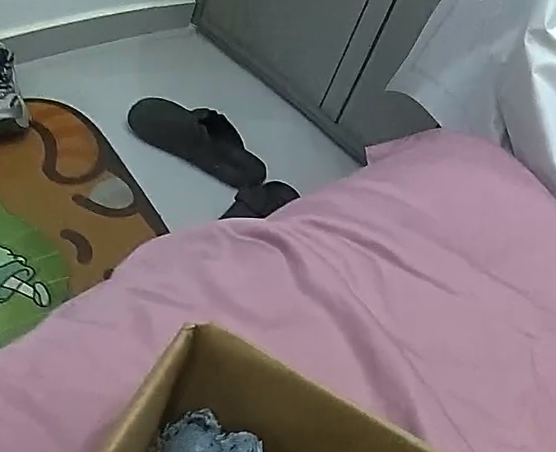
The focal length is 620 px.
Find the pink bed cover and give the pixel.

(412, 298)

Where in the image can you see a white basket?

I don't see a white basket.

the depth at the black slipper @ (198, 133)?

1170 mm

